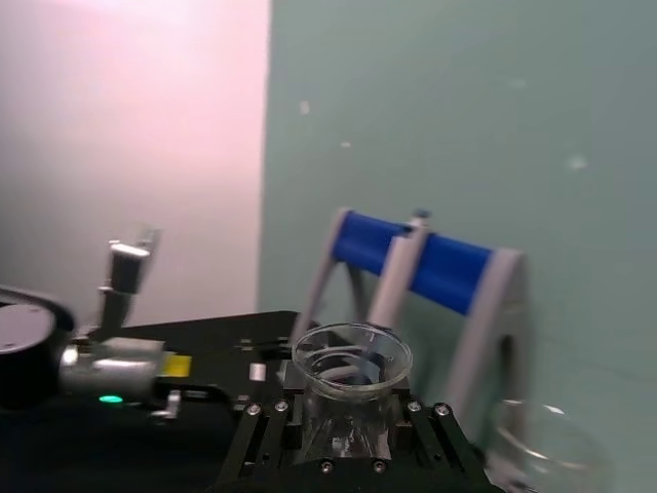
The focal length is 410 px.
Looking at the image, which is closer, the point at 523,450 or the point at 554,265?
the point at 523,450

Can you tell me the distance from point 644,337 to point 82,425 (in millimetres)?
599

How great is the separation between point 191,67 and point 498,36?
2.384 ft

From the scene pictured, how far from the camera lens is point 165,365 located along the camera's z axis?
37.6 centimetres

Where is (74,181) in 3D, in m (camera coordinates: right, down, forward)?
(-0.568, -0.148, 0.905)

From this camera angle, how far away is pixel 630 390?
0.363 meters

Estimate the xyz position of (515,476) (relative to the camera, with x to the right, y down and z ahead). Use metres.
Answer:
(0.164, 0.198, 0.346)

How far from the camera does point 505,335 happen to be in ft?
1.239

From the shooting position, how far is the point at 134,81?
0.906m

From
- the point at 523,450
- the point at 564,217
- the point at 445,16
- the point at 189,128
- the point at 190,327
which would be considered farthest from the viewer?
the point at 189,128

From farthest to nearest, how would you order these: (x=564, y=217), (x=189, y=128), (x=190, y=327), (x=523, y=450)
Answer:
1. (x=189, y=128)
2. (x=190, y=327)
3. (x=564, y=217)
4. (x=523, y=450)

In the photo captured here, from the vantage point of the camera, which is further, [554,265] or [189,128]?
[189,128]

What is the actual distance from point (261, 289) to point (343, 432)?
101.0 centimetres

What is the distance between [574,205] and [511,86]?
155 mm

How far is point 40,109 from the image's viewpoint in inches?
33.36

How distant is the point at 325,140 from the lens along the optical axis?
2.652ft

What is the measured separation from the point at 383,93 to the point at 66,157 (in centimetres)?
71.1

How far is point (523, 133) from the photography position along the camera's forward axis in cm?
44.5

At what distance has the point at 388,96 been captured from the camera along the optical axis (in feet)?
2.101

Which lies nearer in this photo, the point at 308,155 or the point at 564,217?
the point at 564,217

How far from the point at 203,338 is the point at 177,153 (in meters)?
0.487

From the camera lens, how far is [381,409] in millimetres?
141

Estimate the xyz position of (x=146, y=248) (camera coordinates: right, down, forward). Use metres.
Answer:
(-0.129, 0.001, 0.290)
